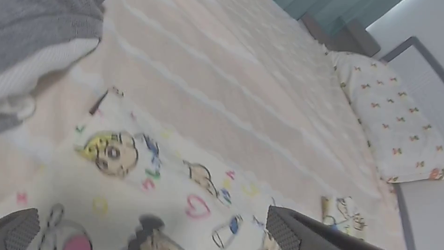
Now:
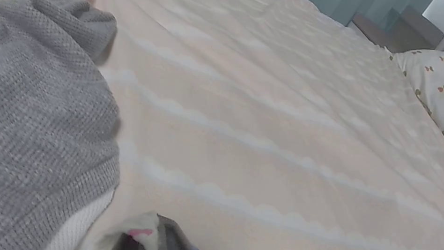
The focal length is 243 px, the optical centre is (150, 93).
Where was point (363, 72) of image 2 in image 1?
[295, 51]
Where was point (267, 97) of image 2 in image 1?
[210, 31]
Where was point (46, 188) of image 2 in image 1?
[70, 6]
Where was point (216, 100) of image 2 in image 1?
[171, 20]
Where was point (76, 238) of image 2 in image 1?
[75, 53]
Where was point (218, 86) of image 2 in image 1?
[175, 13]
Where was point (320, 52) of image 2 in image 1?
[261, 24]
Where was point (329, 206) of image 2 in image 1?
[245, 109]
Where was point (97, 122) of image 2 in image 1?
out of view
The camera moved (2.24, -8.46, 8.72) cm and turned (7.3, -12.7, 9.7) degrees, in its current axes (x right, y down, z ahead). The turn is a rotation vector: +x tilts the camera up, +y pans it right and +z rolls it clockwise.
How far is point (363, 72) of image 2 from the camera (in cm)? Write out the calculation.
In image 1: (295, 51)
Lens distortion: too large to triangulate
Estimated depth ≈ 50.9 cm
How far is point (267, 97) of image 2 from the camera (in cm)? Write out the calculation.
In image 1: (210, 31)
Lens distortion: too large to triangulate
Estimated depth ≈ 30.0 cm
